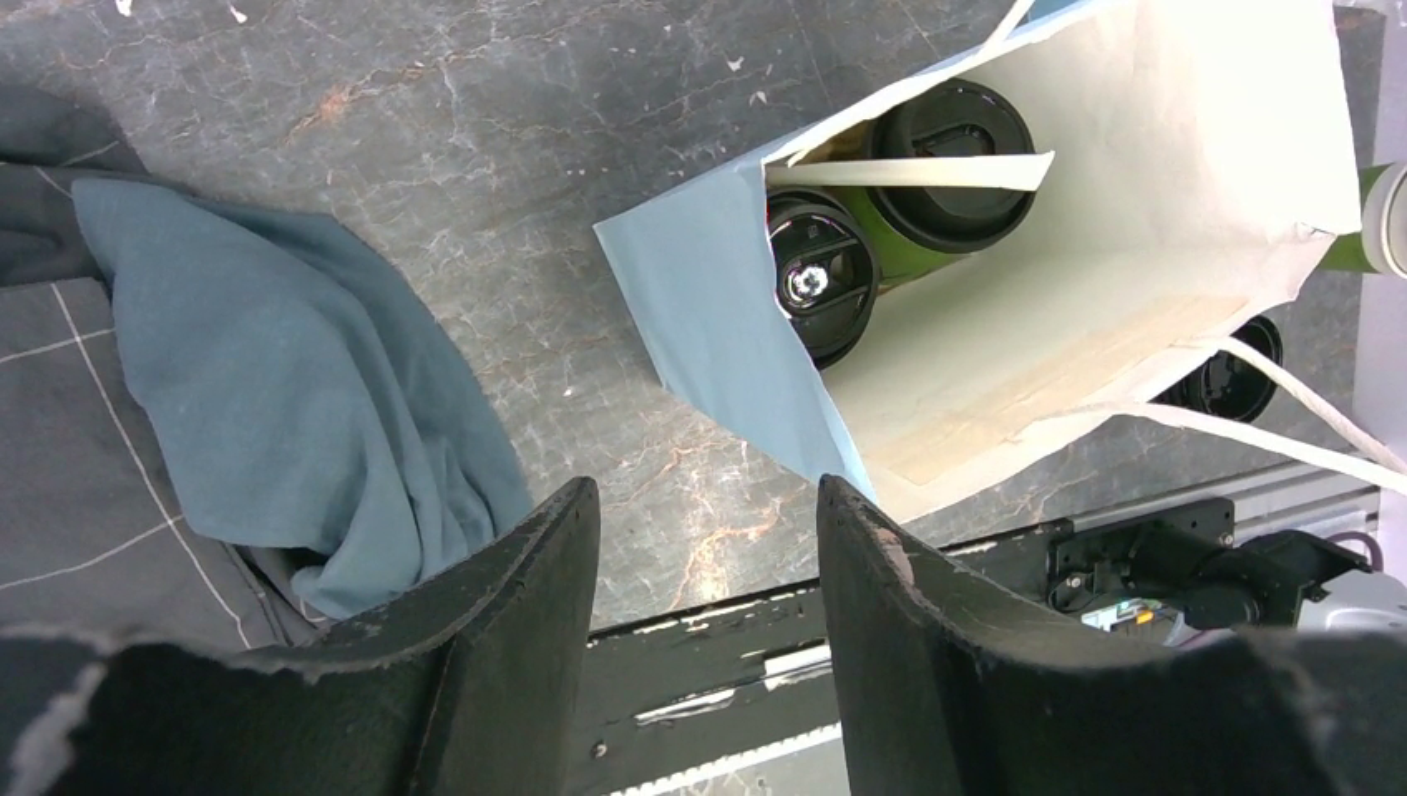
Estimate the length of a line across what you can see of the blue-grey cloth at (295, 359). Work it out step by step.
Physical span ~ 14.4 cm
Endpoints: (155, 429), (418, 298)
Apparent span = sqrt((418 - 155)**2 + (429 - 298)**2) = 294 px
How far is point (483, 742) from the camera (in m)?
0.073
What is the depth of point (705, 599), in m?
0.497
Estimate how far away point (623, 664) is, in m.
0.483
